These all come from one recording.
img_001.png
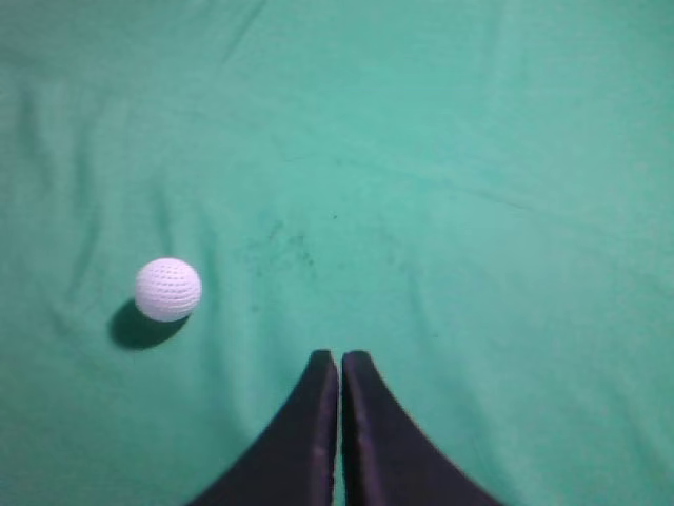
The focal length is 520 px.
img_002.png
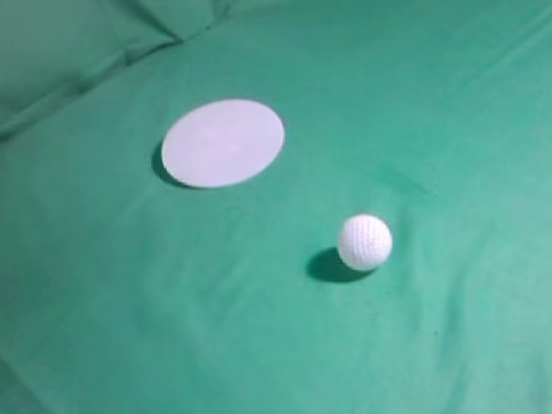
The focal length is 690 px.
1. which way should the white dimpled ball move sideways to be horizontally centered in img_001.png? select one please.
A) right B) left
A) right
